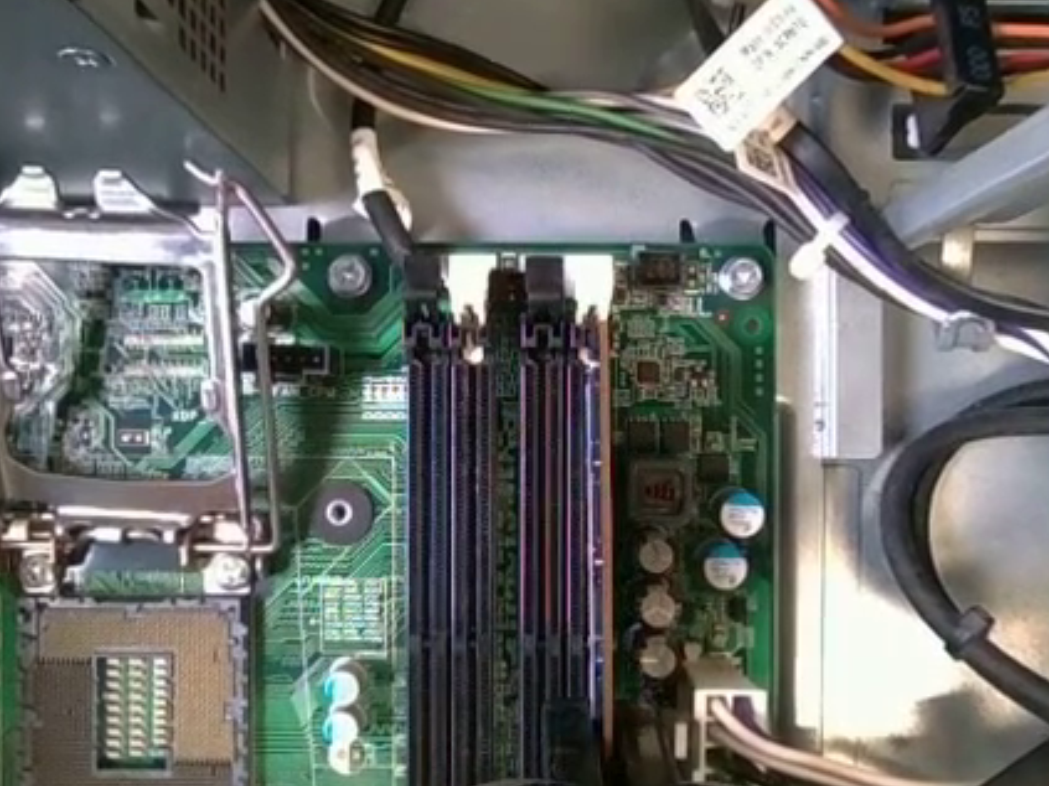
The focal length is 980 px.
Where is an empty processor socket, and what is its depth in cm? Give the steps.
Pixel: (135, 690)
Edges: (28, 715), (246, 715)
Size in pixels = 246 - 28 = 218 px
Real size ≈ 4.0 cm
Depth = focal length × real size / size in pixels = 980 × 4.0 / 218 = 18.0 cm
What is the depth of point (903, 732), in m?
0.20
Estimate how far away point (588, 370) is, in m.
0.17
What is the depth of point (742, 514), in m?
0.17
